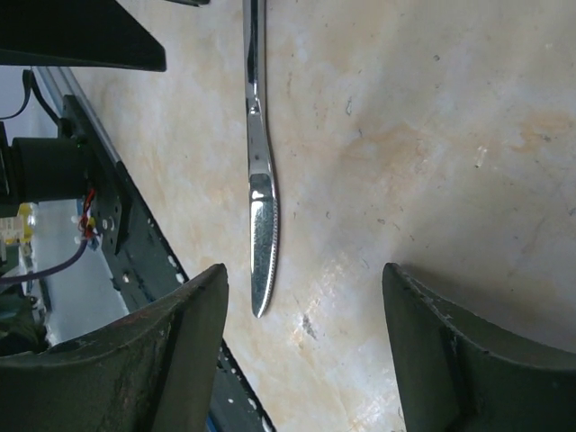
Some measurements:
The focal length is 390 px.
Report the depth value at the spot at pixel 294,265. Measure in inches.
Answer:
7.6 inches
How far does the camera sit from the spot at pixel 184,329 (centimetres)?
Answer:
9.8 centimetres
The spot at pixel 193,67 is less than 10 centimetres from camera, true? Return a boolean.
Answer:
False
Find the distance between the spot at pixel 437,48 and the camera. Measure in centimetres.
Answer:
12.3 centimetres
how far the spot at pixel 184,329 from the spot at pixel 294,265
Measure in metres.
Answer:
0.101 metres
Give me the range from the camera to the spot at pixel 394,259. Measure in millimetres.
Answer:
147 millimetres
